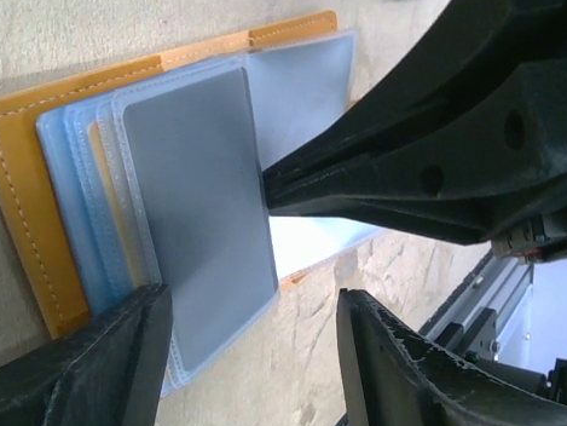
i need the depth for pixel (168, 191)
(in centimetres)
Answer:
14.9 centimetres.
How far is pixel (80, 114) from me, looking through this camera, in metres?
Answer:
0.125 metres.
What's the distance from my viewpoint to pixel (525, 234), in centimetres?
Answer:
14.8 centimetres.
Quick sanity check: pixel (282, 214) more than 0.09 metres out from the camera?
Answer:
Yes.
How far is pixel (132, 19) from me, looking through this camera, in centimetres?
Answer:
14.8 centimetres.
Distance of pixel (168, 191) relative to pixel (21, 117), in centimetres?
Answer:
4.4 centimetres.
